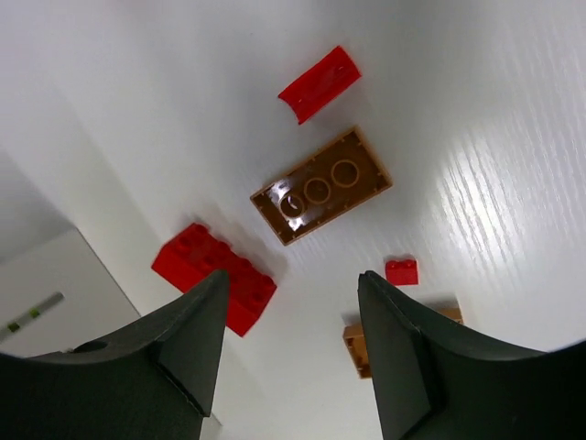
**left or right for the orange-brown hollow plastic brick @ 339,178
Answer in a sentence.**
The side of the gripper that the orange-brown hollow plastic brick @ 339,178 is on is the right.

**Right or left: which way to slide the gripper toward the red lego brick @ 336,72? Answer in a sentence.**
In this image, the red lego brick @ 336,72 sits on the gripper's right.

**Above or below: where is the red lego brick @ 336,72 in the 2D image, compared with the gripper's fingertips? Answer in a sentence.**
In the 2D image, the red lego brick @ 336,72 is above the gripper's fingertips.

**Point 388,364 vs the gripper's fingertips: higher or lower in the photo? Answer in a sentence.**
In the photo, point 388,364 appears lower than the gripper's fingertips.

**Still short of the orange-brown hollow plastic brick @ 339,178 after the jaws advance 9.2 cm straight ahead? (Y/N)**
N

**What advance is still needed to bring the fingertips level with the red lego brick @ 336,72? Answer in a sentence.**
The forward distance from the fingertips along the gripper's pointing direction to the red lego brick @ 336,72 is 6.8 cm.

